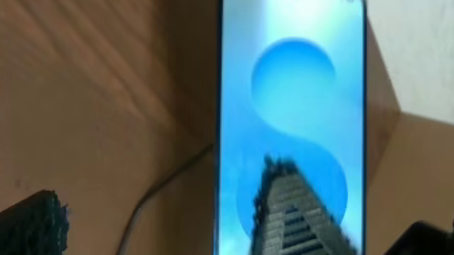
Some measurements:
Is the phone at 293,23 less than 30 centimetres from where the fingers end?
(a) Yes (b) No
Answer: (a) Yes
